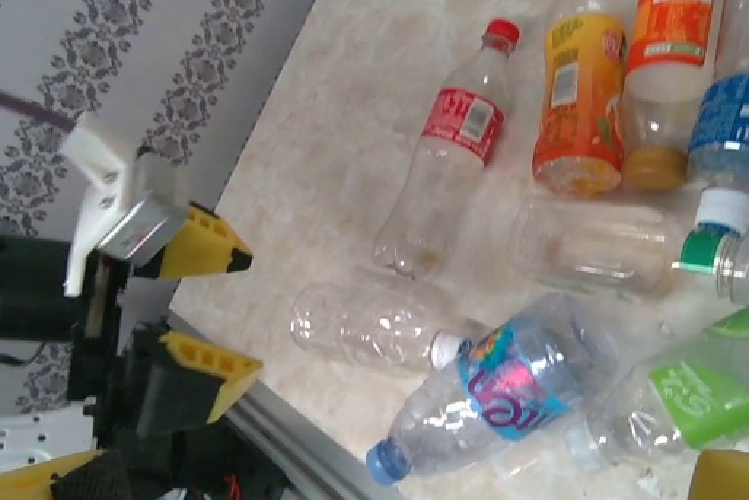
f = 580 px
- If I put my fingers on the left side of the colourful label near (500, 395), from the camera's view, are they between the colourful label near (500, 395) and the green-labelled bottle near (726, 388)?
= no
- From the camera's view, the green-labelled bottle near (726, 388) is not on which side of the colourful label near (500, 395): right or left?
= left
